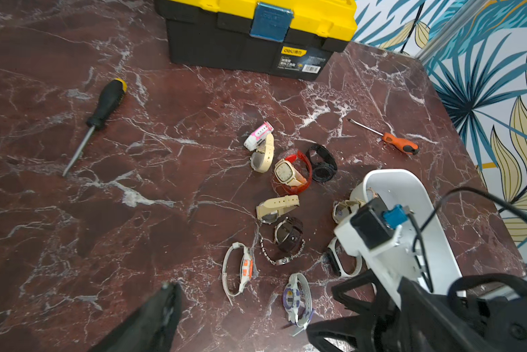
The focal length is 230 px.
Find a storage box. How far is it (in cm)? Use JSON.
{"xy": [255, 16], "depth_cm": 37.5}
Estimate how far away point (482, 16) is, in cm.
71.8
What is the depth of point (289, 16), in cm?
38.8
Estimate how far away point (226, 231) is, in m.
0.351
